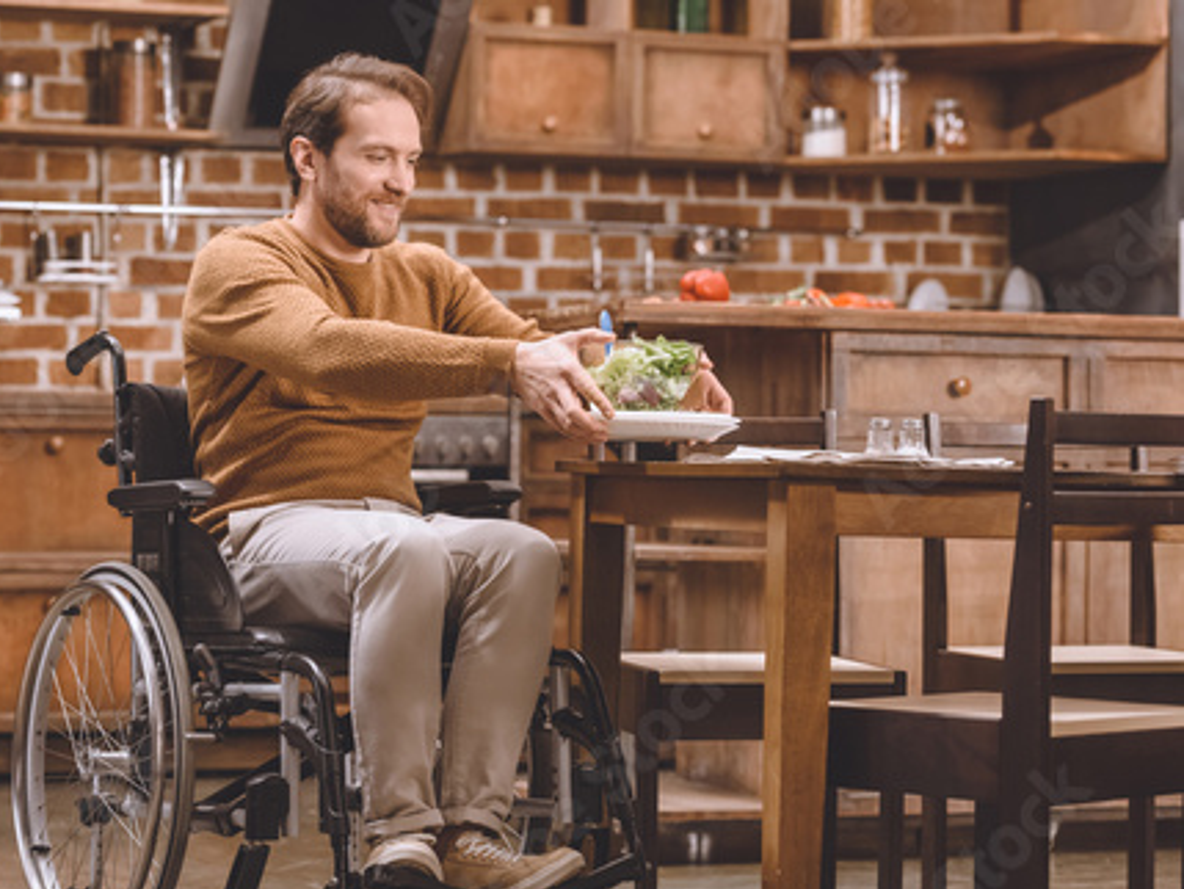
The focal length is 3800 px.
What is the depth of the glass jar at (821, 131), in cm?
944.1
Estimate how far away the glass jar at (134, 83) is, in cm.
907.4
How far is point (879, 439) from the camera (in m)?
4.763
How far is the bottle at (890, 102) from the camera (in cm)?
945.6
